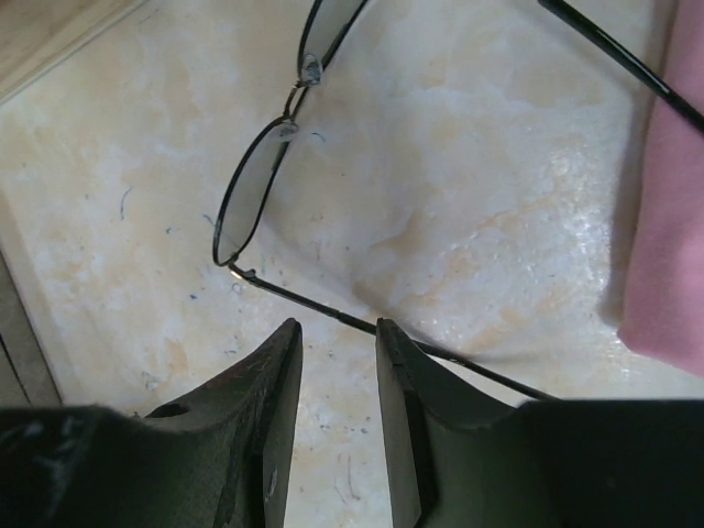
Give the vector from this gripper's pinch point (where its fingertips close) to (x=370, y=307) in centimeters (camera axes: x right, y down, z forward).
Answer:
(1.2, -0.2, 4.8)

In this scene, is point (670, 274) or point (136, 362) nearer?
point (670, 274)

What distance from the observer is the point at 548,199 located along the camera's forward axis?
168 millimetres

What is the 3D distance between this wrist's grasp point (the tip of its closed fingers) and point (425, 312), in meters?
0.055

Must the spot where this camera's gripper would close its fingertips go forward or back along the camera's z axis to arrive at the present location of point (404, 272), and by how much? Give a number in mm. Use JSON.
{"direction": "forward", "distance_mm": 40}

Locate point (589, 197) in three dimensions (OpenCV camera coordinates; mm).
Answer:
(91, -27, 164)

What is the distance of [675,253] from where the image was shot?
0.138 m

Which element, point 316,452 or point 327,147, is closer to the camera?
point 327,147

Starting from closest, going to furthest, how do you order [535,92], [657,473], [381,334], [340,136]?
[657,473]
[381,334]
[535,92]
[340,136]

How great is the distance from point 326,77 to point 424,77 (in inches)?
1.58

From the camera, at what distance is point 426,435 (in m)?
0.066

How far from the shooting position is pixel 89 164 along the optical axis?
8.46 inches

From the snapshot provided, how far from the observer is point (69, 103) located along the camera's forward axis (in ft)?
0.687

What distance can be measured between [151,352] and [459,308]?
0.166 meters

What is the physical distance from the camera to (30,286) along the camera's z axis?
244mm

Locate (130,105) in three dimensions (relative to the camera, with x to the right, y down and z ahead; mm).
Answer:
(-105, -77, 202)

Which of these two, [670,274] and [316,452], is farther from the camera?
[316,452]

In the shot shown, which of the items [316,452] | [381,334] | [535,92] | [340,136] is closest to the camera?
[381,334]

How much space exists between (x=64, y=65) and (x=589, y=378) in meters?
0.279

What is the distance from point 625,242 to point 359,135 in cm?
11.3

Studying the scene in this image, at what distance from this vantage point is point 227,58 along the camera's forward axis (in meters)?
0.185

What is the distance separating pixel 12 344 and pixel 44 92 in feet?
0.451

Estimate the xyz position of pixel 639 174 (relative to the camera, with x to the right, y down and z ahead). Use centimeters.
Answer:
(10.7, -3.5, 15.8)

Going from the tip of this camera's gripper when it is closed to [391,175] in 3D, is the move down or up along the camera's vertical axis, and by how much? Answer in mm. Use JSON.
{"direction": "up", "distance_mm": 59}

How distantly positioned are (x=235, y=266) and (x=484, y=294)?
0.377ft

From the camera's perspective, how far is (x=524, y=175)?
16.8 centimetres

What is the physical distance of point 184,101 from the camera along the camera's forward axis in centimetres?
19.5
